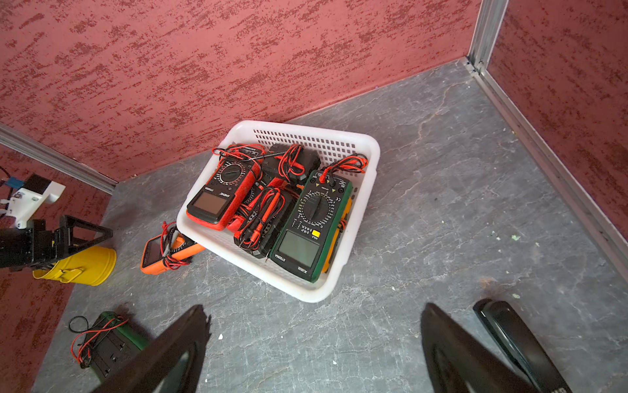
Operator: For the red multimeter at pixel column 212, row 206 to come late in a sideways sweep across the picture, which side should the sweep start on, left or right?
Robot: right
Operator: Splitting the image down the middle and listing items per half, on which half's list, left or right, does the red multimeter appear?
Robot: left
